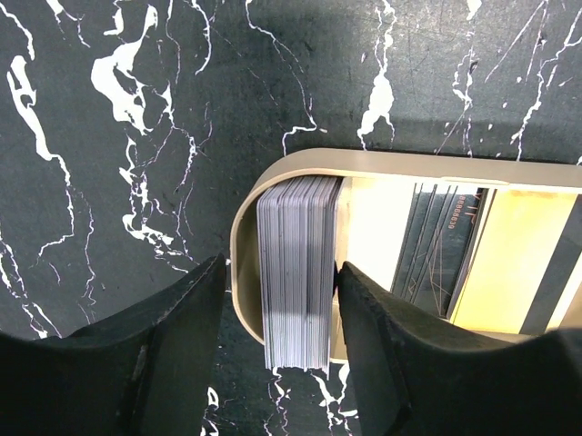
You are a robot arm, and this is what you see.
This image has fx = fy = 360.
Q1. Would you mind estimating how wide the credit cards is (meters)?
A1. 0.027

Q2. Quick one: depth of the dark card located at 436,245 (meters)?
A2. 0.187

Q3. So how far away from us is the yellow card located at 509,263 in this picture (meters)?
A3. 0.180

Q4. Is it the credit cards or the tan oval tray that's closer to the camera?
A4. credit cards

